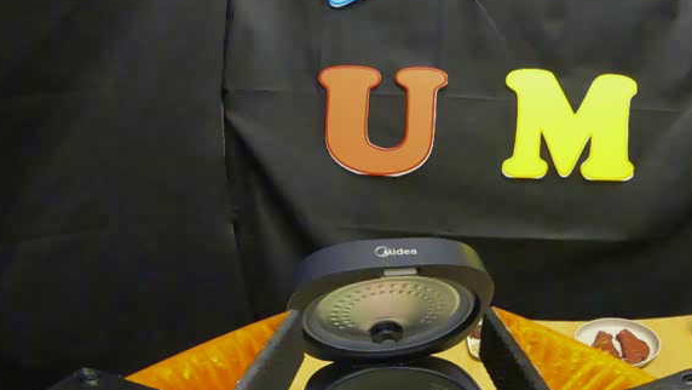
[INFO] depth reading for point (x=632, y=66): 68.4 centimetres
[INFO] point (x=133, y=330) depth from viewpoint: 84.3 centimetres
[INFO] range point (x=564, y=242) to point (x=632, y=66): 52.4 centimetres
